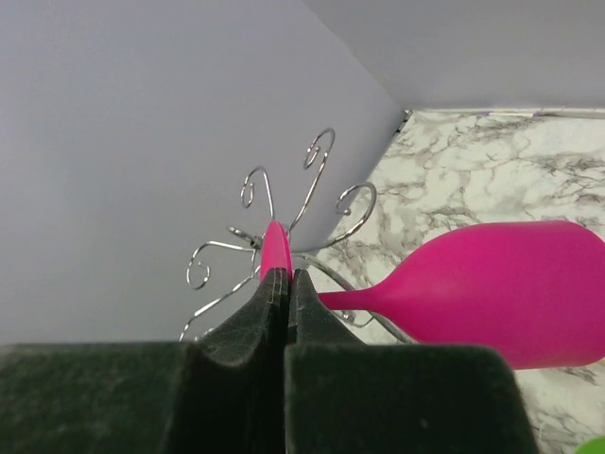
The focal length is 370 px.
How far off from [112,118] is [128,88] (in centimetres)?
5.9

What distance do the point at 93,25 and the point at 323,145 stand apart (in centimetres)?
47.7

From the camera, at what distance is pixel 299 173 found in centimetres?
82.7

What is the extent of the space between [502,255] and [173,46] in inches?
26.40

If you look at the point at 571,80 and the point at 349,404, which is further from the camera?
the point at 571,80

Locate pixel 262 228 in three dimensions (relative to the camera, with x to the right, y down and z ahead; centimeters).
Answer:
(-9.6, -0.3, 82.4)

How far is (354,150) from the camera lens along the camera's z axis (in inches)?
34.39

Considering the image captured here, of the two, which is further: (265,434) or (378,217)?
(378,217)

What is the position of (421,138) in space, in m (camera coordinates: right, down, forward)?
(0.245, -0.193, 0.784)

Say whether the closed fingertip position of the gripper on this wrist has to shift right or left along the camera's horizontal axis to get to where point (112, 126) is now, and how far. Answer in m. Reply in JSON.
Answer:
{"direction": "left", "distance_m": 0.331}

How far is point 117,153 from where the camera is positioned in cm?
65.8

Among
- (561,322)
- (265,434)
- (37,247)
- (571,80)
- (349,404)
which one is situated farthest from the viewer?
(37,247)

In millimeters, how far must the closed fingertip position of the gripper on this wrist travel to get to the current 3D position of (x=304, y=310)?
53

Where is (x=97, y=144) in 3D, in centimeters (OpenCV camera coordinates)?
(-36.2, -14.9, 64.0)

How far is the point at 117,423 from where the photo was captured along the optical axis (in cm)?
2.9

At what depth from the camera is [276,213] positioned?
2.719 ft

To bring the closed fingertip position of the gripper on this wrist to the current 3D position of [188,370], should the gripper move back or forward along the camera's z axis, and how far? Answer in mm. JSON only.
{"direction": "back", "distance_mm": 115}

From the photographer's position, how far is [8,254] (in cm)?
62.6

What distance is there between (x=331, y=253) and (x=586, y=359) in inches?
25.43

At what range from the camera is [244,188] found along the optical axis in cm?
76.6

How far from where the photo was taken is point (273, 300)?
0.347ft

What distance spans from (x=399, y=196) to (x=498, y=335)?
0.60 meters

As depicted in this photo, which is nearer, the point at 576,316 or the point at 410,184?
the point at 576,316

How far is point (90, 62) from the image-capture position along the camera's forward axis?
60.4cm

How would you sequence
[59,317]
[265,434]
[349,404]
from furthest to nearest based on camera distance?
1. [59,317]
2. [265,434]
3. [349,404]

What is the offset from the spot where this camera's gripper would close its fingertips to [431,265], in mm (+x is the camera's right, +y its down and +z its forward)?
(66, -2, 29)

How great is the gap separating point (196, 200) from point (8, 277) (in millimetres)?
346
